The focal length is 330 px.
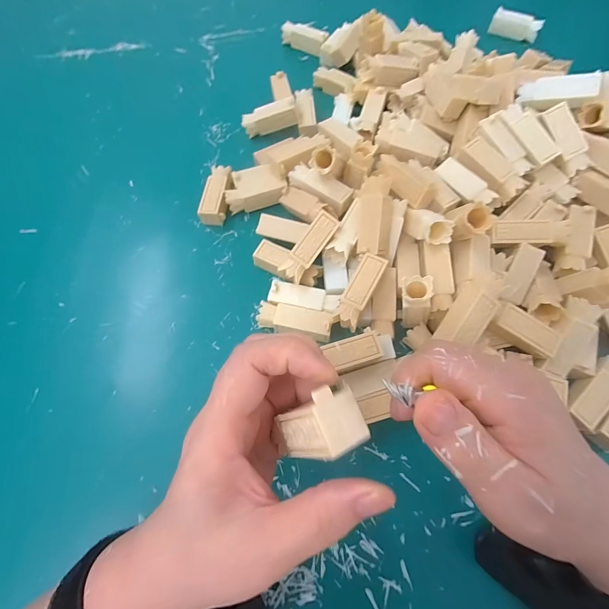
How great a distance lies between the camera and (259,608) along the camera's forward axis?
17.9 centimetres

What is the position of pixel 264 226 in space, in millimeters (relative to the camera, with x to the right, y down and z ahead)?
(-37, -71, 301)

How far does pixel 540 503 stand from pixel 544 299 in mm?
180

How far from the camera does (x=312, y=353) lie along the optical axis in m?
0.133

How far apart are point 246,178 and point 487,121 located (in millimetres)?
227

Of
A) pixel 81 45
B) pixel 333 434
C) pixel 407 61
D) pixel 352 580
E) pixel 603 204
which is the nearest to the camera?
pixel 333 434

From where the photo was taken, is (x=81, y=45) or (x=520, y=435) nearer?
(x=520, y=435)

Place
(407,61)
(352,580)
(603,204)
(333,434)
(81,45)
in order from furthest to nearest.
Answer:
(81,45)
(407,61)
(603,204)
(352,580)
(333,434)

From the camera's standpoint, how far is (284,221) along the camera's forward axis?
0.994 feet

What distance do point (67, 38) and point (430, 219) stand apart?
22.07 inches

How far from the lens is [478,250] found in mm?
263

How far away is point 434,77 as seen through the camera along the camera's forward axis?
333 mm

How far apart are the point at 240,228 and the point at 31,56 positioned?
1.378 ft

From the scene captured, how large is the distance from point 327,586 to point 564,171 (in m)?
0.379

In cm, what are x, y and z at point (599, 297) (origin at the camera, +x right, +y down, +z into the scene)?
(22.2, -0.5, 24.6)

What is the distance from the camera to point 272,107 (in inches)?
13.96

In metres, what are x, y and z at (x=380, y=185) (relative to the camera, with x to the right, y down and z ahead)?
(0.060, -0.094, 0.257)

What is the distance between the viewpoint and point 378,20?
1.078ft

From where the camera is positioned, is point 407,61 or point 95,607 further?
point 407,61

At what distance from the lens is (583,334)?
24.2 cm

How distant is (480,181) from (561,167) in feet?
0.254

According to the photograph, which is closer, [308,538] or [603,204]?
[308,538]
